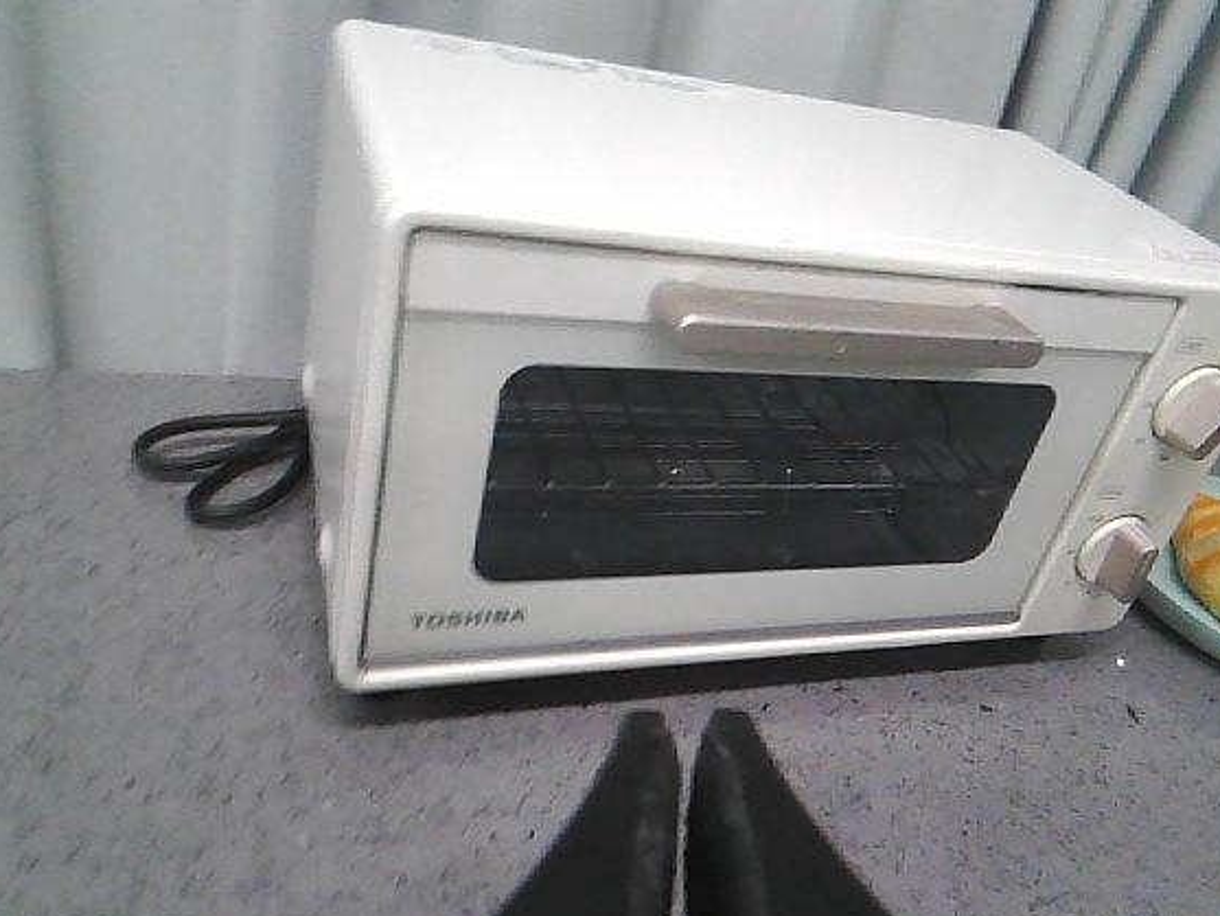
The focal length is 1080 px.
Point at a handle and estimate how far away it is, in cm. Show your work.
Position in the image: (844, 325)
Opposite edges: (842, 360), (847, 299)
Size in pixels = √((847 - 842)² + (360 - 299)²) = 61 px
Real size ≈ 2.1 cm
Depth = focal length × real size / size in pixels = 1080 × 2.1 / 61 = 37.2 cm
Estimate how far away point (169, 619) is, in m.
0.423
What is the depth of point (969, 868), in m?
0.409
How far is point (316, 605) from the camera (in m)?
0.446
